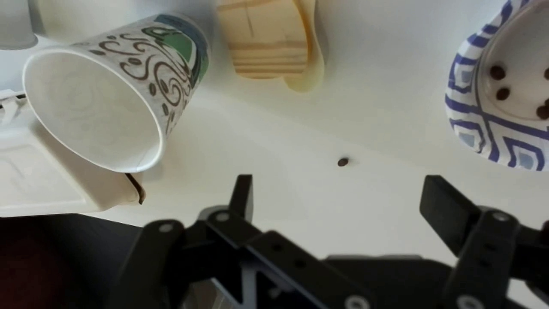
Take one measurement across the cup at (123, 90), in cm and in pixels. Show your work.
Physical span ≈ 8.6 cm
Edges: (106, 33), (147, 169)
Apparent span = √((147 - 106)² + (169 - 33)²) = 142 px
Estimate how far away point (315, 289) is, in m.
0.073
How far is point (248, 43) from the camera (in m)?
0.245
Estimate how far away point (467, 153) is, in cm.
27.4
